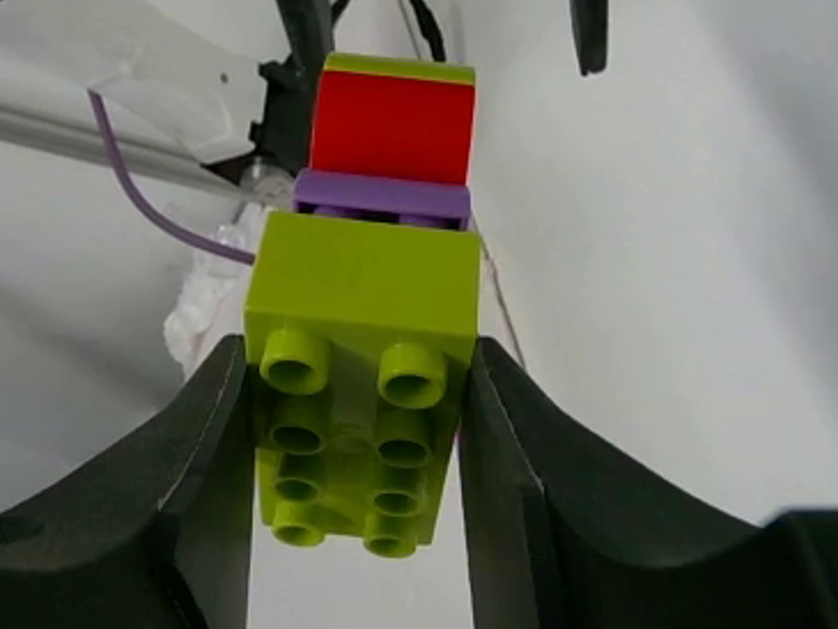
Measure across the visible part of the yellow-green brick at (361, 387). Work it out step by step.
Real size: about 2.8 cm
Opposite edges: (259, 376), (460, 398)
Size in pixels = sqrt((460 - 259)^2 + (398 - 376)^2) = 202 px
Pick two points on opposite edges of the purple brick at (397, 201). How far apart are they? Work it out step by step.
Real size: about 3.1 cm
Opposite edges: (294, 191), (470, 209)
Size in pixels = sqrt((470 - 294)^2 + (209 - 191)^2) = 177 px
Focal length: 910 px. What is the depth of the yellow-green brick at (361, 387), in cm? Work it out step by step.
Depth = focal length * real size / size in pixels = 910 * 2.8 / 202 = 12.6 cm
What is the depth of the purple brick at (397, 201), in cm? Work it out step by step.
Depth = focal length * real size / size in pixels = 910 * 3.1 / 177 = 15.9 cm
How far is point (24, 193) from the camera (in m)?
1.09
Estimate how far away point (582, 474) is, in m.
0.09
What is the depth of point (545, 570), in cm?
7.6
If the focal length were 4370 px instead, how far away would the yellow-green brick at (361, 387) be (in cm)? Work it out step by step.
Depth = focal length * real size / size in pixels = 4370 * 2.8 / 202 = 60.6 cm
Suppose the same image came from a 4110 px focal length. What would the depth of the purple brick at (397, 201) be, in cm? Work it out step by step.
Depth = focal length * real size / size in pixels = 4110 * 3.1 / 177 = 72.0 cm
